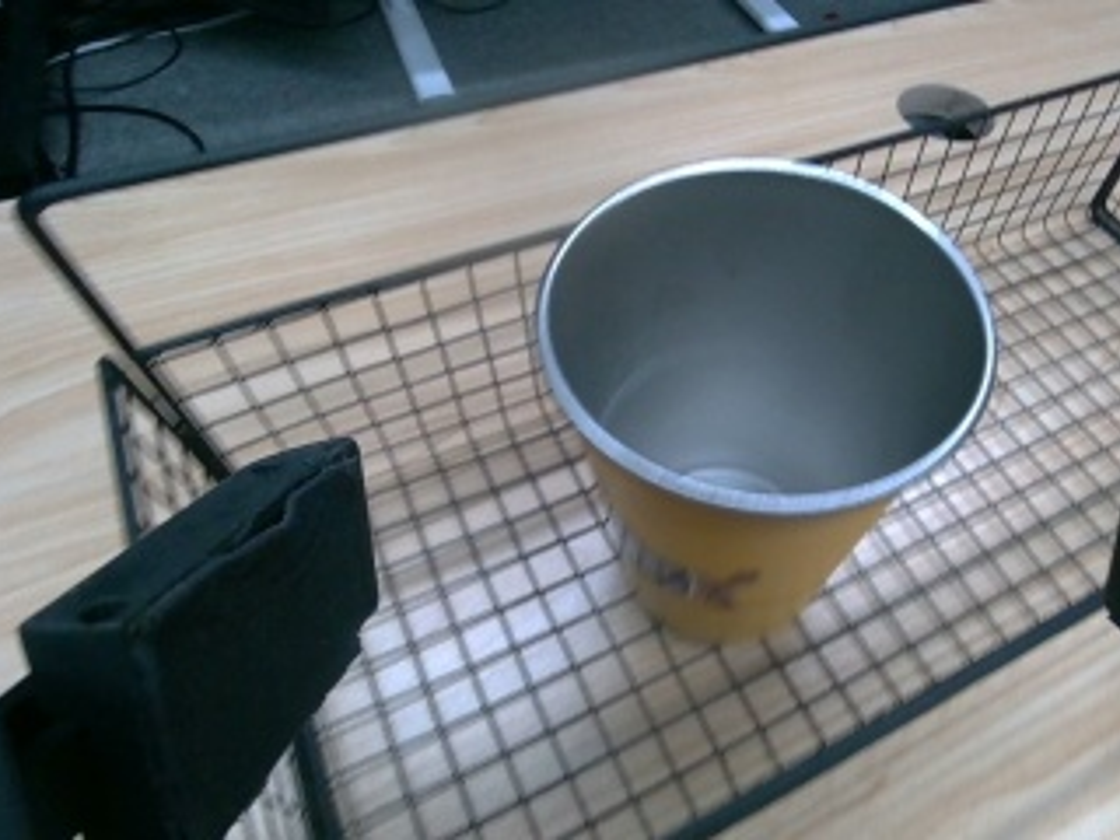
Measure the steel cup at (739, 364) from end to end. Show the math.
Real span: about 8.6 cm
Edge pixels: (610, 501), (897, 199)
Span in the image = sqrt((897 - 610)^2 + (501 - 199)^2) = 417 px
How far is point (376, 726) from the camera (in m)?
0.201
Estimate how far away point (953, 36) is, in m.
0.426
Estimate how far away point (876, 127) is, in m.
0.371
